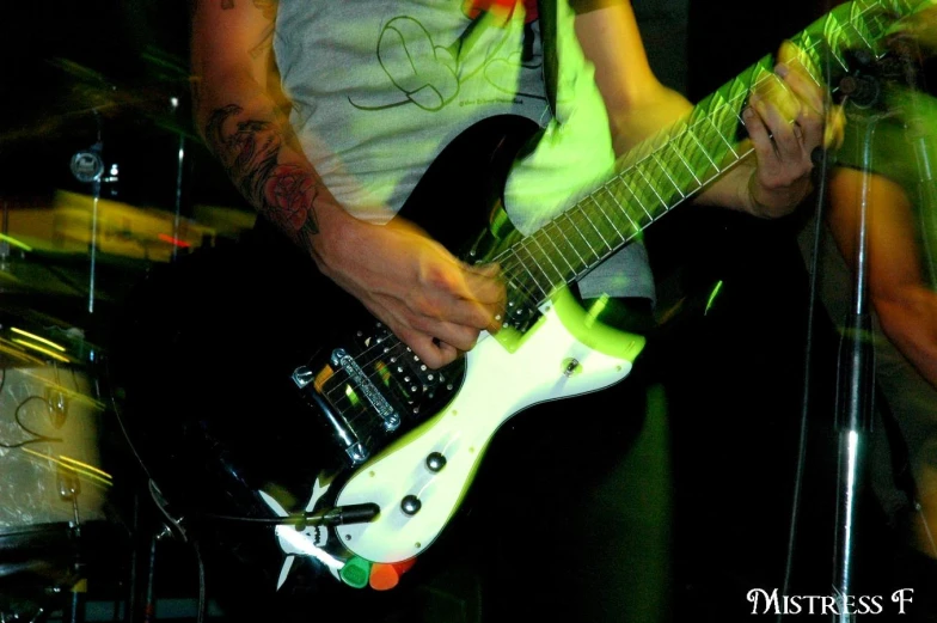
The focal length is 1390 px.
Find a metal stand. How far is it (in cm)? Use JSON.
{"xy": [855, 395], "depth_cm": 179.2}
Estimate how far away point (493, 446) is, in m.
1.987
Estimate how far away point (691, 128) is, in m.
2.094
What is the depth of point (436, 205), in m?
2.027
